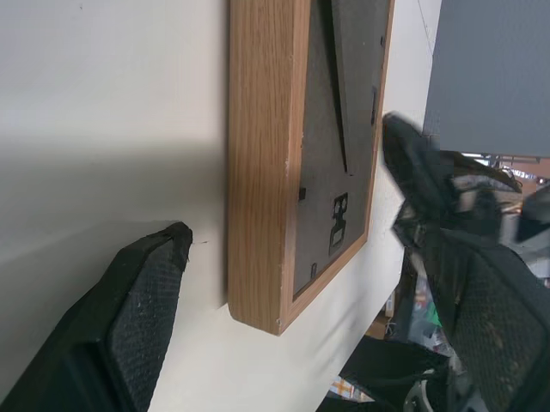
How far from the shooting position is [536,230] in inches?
6.92

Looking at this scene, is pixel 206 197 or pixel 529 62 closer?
pixel 206 197

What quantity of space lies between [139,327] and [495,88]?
2.565ft

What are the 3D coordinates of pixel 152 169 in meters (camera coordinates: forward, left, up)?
(0.091, 0.033, 0.010)

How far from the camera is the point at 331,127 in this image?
12.4cm

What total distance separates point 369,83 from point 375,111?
0.028 meters

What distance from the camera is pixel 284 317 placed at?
0.123 m

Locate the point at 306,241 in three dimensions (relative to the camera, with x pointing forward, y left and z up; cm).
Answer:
(13.0, -1.2, -1.3)

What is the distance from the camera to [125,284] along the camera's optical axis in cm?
6.6

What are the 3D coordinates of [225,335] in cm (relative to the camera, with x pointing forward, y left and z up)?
(13.5, 1.9, -5.1)

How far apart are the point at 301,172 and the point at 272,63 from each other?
34 mm

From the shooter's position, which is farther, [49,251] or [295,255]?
[295,255]

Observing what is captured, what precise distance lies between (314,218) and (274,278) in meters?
0.030

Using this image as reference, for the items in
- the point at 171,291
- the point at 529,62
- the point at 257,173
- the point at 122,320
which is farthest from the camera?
the point at 529,62

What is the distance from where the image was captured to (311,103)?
105 millimetres

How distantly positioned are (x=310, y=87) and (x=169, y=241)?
61 millimetres

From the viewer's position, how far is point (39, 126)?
67 millimetres

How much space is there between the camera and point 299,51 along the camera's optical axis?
0.307ft

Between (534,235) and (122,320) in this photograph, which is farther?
(534,235)

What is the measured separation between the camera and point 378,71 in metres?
0.171

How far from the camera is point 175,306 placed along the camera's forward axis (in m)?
0.087

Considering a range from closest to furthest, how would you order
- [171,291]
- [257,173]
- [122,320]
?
[122,320] → [171,291] → [257,173]

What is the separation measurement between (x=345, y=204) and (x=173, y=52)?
0.107m
